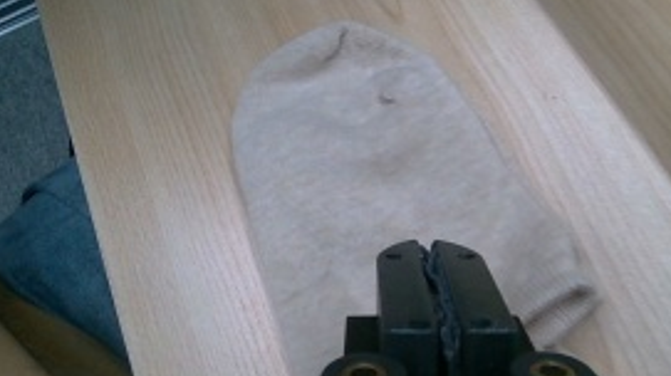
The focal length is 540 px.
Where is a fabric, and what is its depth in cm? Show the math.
Position in the image: (372, 169)
Endpoints: (254, 232), (509, 169)
Span in pixels = sqrt((509 - 254)^2 + (232 - 169)^2) = 263 px
Actual span: about 8.1 cm
Depth = focal length * actual span / span in pixels = 540 * 8.1 / 263 = 16.6 cm
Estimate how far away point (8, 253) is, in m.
0.28
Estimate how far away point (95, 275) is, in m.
0.27
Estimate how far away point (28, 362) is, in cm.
20.4
